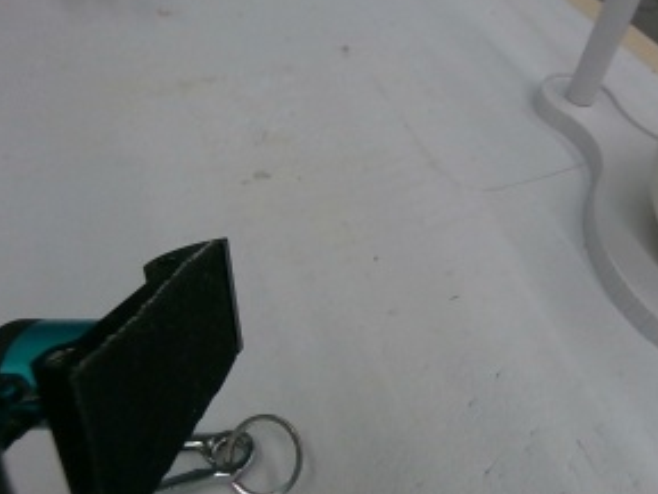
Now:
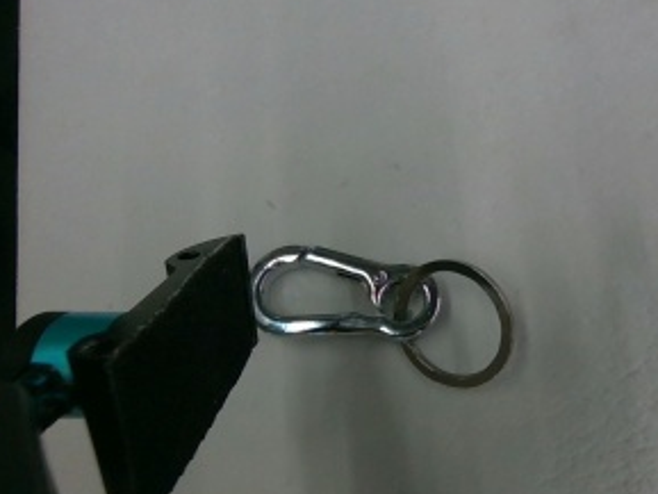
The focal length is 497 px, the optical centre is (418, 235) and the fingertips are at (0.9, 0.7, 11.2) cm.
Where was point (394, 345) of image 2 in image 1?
[225, 487]
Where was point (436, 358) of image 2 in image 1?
[254, 487]
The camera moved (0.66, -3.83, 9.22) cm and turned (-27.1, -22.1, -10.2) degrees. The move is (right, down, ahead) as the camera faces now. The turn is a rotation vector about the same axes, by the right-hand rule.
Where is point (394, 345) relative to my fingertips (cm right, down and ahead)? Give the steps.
Same point in image 1: (225, 487)
Lens distortion: small
Without the rotation = (225, 487) rotated by (27.1, 22.1, 10.2) degrees = (421, 209)
Disparity in y = 209 - 345 = -136 px
Pixels from centre = 209 - 235 = -26 px
Depth = (focal length * move down - pixels from centre * move ahead) / disparity = (497 * (-3.83) - (-26) * 9.22) / (-136) = (-1903.51 - (-239.72)) / (-136) = -1663.79 / (-136) = 12.2 cm
Right of the camera = (x - centre x) * depth / focal length = (394 - 418) * 12.2 / 497 = -0.6 cm
Down from the camera = (y - centre y) * depth / focal length = (345 - 235) * 12.2 / 497 = 2.7 cm
From the fingertips = (right, down, depth) - fingertips = (-0.6, 2.7, 12.2) - (0.9, 0.7, 11.2) = (-1.5, 2.0, 1.0) cm
Would the fingertips close on that exact spot? no
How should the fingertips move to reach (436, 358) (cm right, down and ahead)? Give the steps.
Same point in image 1: (254, 487)
Lens distortion: small
Without the rotation = (254, 487) rotated by (27.1, 22.1, 10.2) degrees = (444, 215)
Disparity in y = 215 - 358 = -143 px
Pixels from centre = 215 - 235 = -20 px
Depth = (focal length * move down - pixels from centre * move ahead) / disparity = (497 * (-3.83) - (-20) * 9.22) / (-143) = (-1903.51 - (-184.4)) / (-143) = -1719.11 / (-143) = 12.0 cm
Right of the camera = (x - centre x) * depth / focal length = (436 - 418) * 12.0 / 497 = 0.4 cm
Down from the camera = (y - centre y) * depth / focal length = (358 - 235) * 12.0 / 497 = 3.0 cm
From the fingertips = (right, down, depth) - fingertips = (0.4, 3.0, 12.0) - (0.9, 0.7, 11.2) = (-0.5, 2.3, 0.8) cm
Would the fingertips close on that exact spot? no
